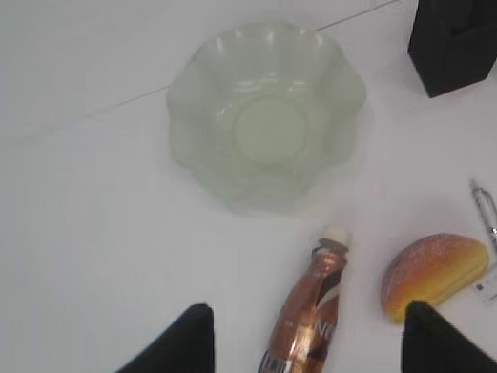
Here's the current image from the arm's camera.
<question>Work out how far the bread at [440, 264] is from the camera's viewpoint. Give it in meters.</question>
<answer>About 0.437 m</answer>
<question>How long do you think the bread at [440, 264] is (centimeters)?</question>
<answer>About 10.9 cm</answer>
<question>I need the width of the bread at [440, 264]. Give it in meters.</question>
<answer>About 0.059 m</answer>
